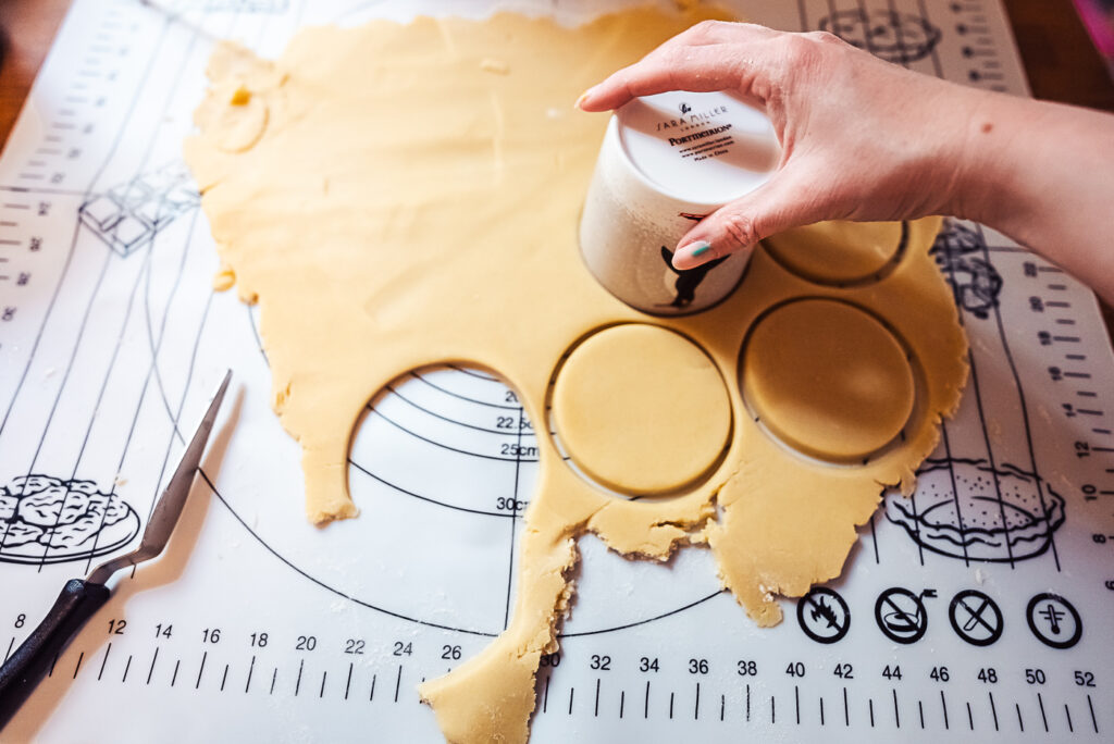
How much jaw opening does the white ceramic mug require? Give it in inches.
3.7

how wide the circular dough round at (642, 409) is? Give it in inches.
3.2

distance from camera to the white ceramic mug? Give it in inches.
14.0

